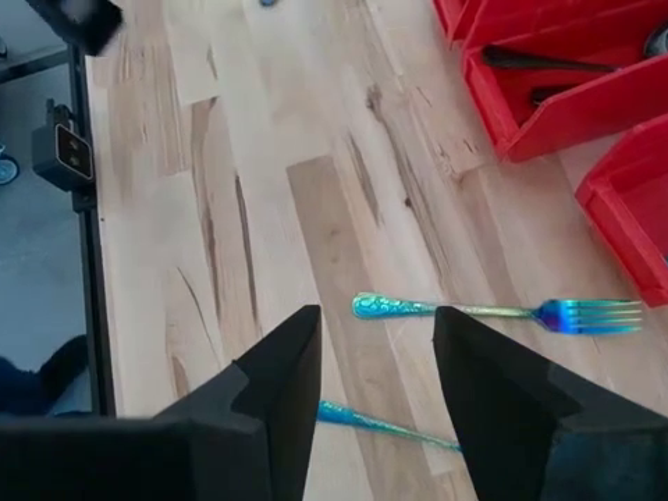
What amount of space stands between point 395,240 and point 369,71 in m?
0.17

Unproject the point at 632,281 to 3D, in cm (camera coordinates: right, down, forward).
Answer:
(21.1, 2.2, 31.5)

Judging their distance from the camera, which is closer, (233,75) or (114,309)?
(114,309)

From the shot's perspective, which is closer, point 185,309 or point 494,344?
point 494,344

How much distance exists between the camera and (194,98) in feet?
1.49

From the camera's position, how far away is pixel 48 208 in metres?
1.59

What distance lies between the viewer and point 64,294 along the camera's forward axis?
58.31 inches

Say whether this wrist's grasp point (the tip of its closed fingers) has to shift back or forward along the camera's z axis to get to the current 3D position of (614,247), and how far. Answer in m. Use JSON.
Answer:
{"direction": "forward", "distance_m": 0.211}

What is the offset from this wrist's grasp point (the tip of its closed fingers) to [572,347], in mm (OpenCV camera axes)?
(164, 53, 220)

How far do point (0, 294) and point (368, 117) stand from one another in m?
1.61

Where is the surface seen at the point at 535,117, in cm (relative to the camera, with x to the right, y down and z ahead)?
(13.5, -9.0, 30.1)

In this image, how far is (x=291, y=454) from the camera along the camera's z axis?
0.07m

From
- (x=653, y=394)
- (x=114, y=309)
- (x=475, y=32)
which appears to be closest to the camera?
(x=653, y=394)

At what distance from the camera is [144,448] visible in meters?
0.03

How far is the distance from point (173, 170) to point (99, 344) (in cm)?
16.9

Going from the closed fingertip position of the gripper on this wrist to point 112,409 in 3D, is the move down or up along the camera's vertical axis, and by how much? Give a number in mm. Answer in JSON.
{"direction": "down", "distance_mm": 110}

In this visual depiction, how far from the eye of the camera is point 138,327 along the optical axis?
38.5 centimetres

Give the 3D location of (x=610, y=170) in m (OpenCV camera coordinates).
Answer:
(0.189, -0.055, 0.305)

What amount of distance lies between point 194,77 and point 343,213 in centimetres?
22.2

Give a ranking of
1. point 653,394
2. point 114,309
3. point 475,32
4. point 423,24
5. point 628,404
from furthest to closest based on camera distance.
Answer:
point 423,24 → point 114,309 → point 475,32 → point 653,394 → point 628,404

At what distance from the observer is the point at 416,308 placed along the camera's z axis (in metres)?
0.35

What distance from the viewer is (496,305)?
0.35 metres

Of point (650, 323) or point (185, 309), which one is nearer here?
point (650, 323)

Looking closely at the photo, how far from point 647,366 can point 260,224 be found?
31.7 centimetres

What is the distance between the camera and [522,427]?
0.07m

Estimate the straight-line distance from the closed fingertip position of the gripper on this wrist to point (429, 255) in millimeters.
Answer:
267

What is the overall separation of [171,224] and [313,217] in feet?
0.43
